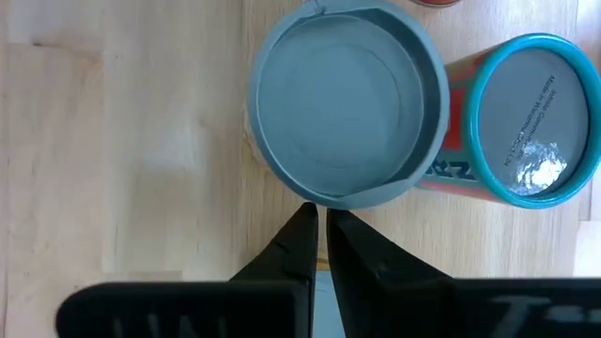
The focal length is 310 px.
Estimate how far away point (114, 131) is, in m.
0.166
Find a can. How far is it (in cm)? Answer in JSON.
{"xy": [516, 160], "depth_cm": 11.0}
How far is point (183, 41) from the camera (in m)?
0.172
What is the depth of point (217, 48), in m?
0.176
